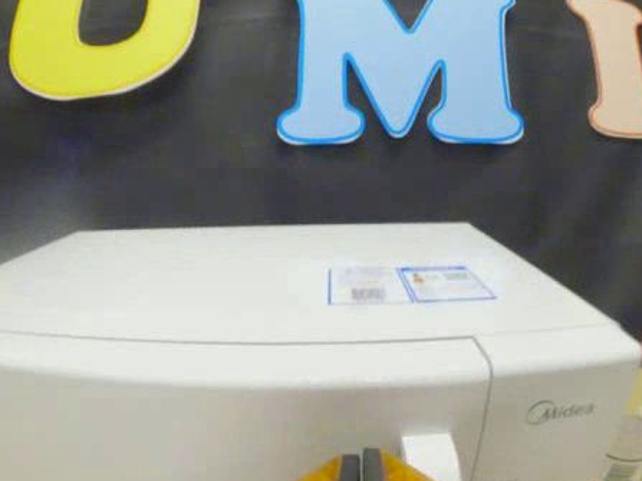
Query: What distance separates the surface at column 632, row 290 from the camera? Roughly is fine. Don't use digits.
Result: Sixty-four centimetres
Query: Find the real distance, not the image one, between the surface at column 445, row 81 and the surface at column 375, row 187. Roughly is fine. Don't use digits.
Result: Twenty-one centimetres
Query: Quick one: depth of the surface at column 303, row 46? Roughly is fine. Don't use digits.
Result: Sixty centimetres
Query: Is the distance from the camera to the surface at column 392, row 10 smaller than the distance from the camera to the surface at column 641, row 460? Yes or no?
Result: No
